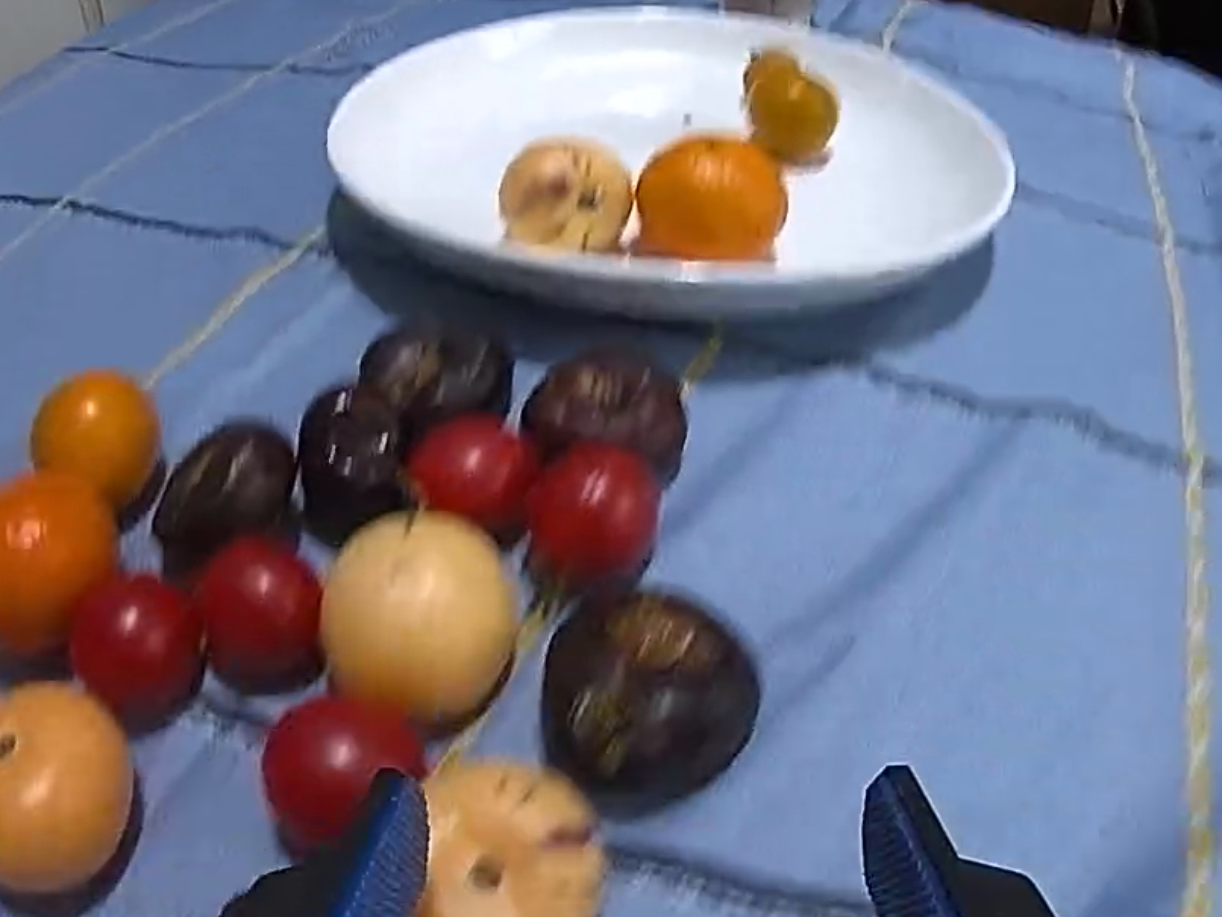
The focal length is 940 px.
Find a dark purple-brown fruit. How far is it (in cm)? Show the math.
Position in the image: (646, 690)
Edges: (542, 694), (760, 694)
Apparent size = 760 - 542 = 218 px
Real size ≈ 4.2 cm
Distance = focal length × real size / apparent size = 940 × 4.2 / 218 = 18.1 cm
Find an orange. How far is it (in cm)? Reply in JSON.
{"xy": [40, 538], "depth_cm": 17.4}
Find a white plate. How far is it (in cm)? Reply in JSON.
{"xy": [916, 184], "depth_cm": 33.3}
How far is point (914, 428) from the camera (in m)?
0.254
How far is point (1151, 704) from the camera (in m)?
0.194
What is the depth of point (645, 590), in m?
0.191
